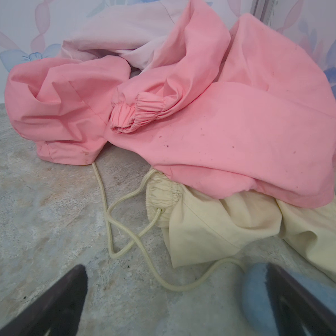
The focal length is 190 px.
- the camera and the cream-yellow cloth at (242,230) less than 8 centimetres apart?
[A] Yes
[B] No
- [B]
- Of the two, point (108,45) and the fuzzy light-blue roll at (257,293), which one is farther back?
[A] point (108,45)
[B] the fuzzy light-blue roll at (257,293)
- [A]
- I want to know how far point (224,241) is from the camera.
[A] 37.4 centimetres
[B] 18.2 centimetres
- [B]
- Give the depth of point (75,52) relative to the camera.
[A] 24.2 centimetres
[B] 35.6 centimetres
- [B]
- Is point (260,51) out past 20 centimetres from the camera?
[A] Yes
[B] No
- [A]
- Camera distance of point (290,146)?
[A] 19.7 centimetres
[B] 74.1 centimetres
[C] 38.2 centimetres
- [A]
